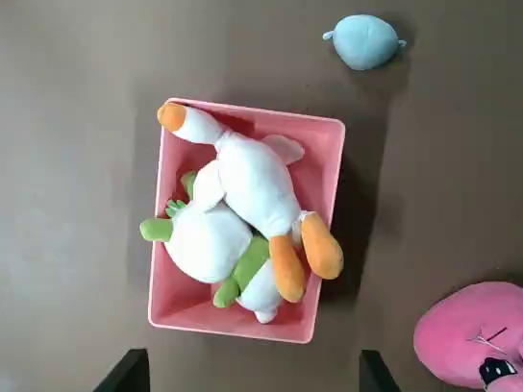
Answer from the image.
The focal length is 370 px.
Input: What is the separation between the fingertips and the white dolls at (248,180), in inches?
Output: ~14 inches
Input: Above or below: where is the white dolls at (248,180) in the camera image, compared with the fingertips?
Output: above
